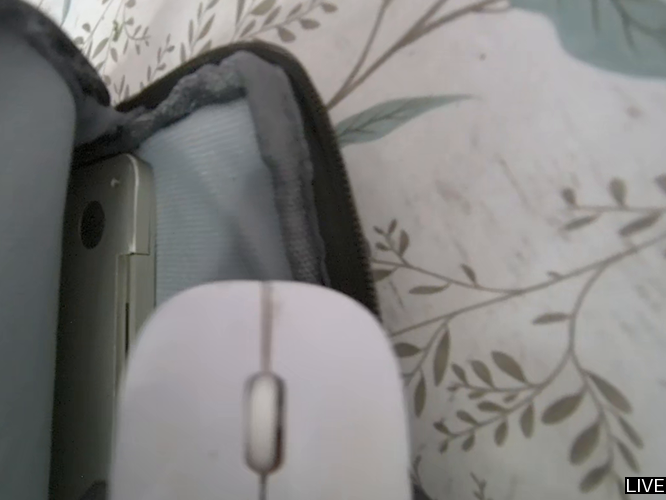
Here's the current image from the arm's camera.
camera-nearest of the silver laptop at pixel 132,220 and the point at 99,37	silver laptop at pixel 132,220
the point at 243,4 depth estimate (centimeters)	15
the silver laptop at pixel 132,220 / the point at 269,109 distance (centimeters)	6
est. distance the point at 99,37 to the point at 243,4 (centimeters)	10
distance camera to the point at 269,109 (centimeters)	10
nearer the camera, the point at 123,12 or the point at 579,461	point at 579,461
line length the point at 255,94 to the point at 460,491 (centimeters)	10
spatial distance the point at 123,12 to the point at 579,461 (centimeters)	22
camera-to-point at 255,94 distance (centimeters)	10
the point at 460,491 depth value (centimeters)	10
